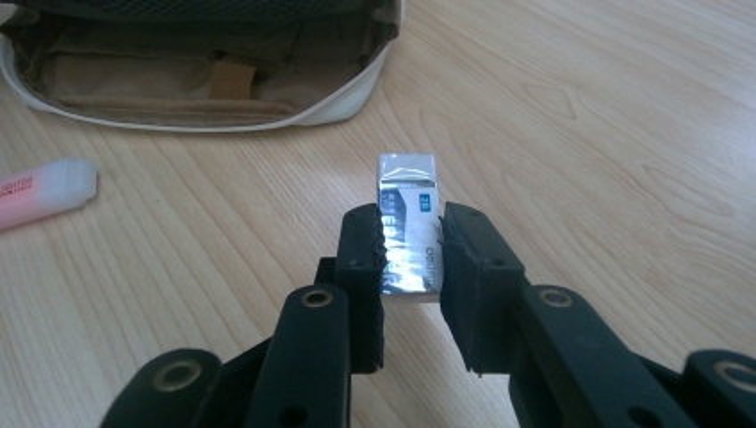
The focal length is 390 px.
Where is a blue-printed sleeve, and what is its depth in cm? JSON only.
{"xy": [409, 234], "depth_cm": 9.0}
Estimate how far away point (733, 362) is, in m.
0.06
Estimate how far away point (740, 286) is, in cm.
14.3
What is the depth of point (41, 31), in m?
0.23
